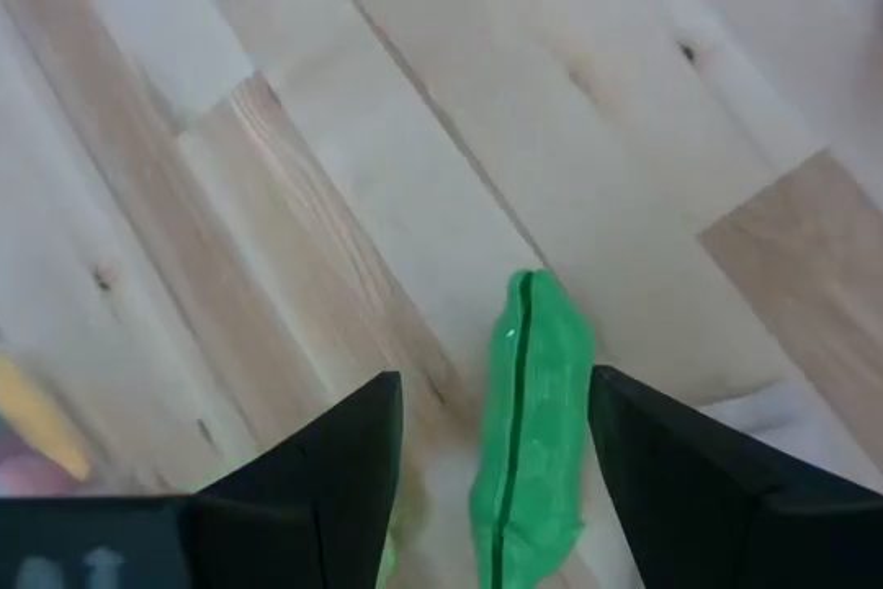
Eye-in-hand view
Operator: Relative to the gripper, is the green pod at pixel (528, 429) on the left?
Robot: No.
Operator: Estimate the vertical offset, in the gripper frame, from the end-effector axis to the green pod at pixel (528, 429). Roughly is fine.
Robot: You'd move 0.03 m down.
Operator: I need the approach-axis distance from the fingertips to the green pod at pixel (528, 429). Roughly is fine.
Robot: Close to 0.03 m.
